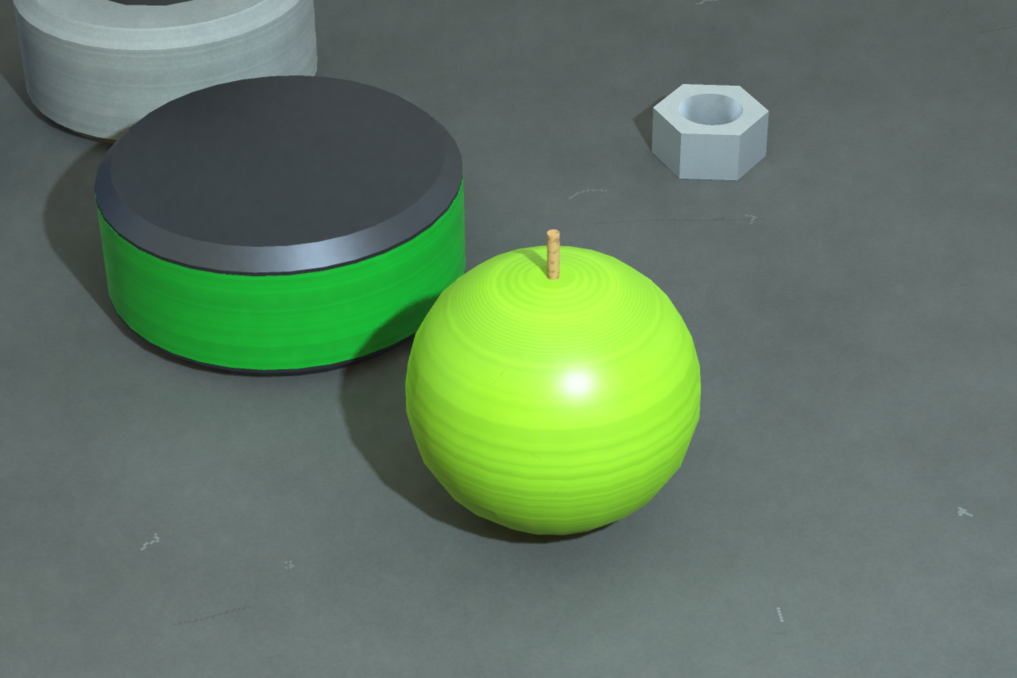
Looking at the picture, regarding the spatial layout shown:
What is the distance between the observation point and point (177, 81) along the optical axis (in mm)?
574

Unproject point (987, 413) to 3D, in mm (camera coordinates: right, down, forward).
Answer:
(105, 16, 492)

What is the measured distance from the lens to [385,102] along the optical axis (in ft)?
1.761

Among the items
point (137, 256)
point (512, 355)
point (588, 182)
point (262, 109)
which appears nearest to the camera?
point (512, 355)

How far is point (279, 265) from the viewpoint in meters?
0.485

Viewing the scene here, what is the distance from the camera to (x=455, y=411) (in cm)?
43.2

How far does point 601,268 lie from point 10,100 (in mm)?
233

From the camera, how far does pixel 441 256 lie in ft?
1.672

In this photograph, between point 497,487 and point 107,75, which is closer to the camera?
point 497,487

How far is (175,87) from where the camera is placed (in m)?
0.575

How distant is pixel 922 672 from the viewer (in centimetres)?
42.6

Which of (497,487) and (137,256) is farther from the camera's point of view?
(137,256)

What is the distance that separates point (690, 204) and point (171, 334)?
140 mm

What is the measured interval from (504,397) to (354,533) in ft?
0.179

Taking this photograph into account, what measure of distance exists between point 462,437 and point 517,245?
12.4cm

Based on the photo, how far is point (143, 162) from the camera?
51.5 cm

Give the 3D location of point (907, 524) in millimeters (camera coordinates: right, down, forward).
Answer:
(82, 38, 462)
